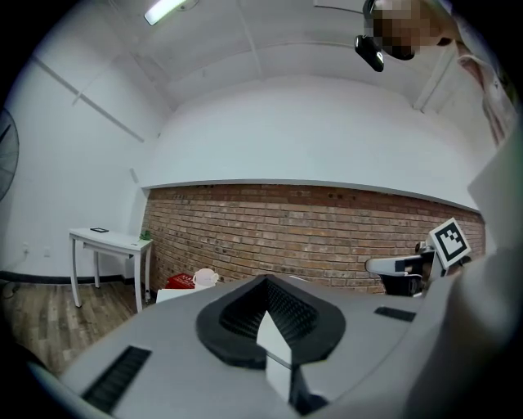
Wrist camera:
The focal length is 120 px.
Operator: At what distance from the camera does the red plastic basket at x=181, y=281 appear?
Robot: 85.4 cm.
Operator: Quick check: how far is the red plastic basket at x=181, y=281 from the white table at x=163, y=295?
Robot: Around 69.1 cm, point to point.
